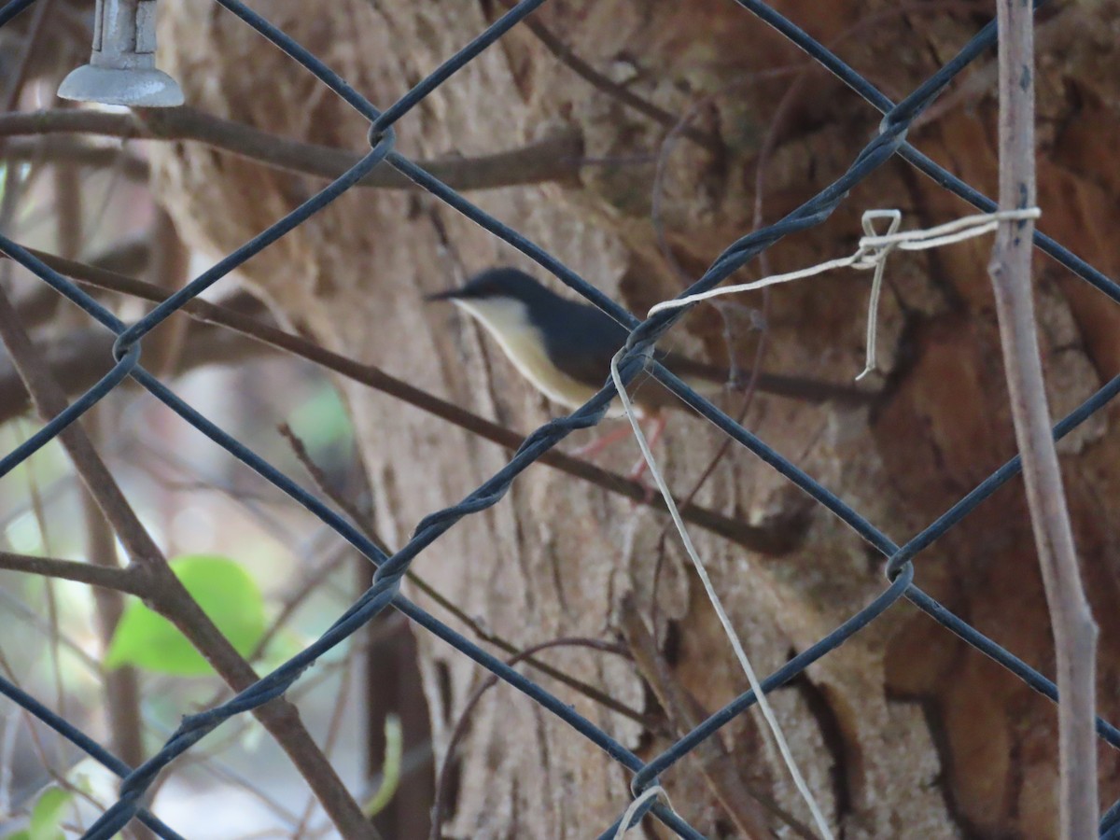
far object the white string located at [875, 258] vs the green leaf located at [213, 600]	green leaf
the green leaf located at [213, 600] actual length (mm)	47
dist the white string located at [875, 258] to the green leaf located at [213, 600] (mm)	248
